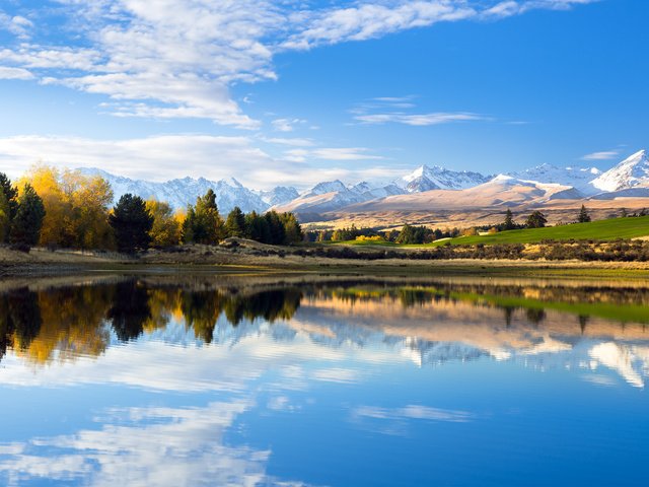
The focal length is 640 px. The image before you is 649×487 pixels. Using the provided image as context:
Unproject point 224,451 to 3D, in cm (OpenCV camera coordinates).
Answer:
(-230, 481, 1486)

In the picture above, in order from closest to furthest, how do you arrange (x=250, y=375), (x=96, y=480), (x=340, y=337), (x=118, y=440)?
(x=96, y=480)
(x=118, y=440)
(x=250, y=375)
(x=340, y=337)

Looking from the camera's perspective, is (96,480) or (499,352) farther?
(499,352)

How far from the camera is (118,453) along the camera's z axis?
14562mm

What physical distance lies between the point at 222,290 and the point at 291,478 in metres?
52.6

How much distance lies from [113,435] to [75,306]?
98.0ft

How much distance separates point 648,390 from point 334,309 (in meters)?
28.5

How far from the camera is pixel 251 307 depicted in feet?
158

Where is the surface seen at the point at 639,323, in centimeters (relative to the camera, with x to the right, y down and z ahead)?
(2022, 511, 4138)

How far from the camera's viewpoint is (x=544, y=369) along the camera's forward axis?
2528 centimetres

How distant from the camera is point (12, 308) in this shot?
40.8 m

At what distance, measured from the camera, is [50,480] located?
42.6ft

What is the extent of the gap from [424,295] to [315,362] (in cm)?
3864

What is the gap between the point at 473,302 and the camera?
5616 cm

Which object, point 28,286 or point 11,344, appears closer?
point 11,344

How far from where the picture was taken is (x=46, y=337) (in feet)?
97.1

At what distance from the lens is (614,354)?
29.0 metres

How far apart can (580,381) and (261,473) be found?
14242 millimetres

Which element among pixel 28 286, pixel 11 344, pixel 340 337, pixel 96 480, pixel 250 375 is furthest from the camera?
pixel 28 286

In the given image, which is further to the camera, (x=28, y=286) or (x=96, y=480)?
(x=28, y=286)

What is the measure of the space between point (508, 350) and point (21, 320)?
25765mm

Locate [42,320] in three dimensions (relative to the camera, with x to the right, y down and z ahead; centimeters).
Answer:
(-1547, 419, 3528)

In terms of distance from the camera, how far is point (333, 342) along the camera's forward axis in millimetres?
31984
